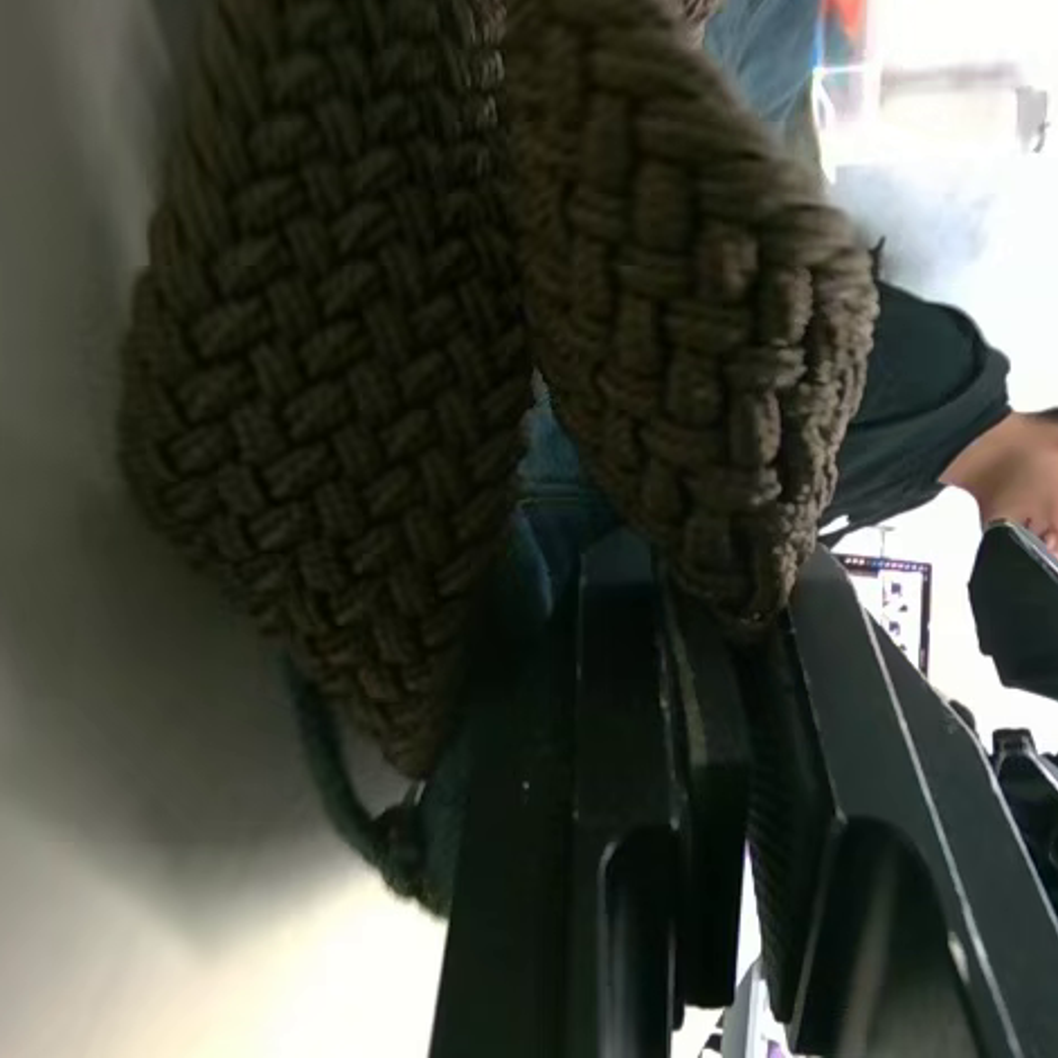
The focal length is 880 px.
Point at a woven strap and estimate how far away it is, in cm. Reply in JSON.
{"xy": [703, 293], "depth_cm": 6.0}
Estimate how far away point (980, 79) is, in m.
0.816
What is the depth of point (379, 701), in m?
0.079
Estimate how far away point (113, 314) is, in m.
0.073
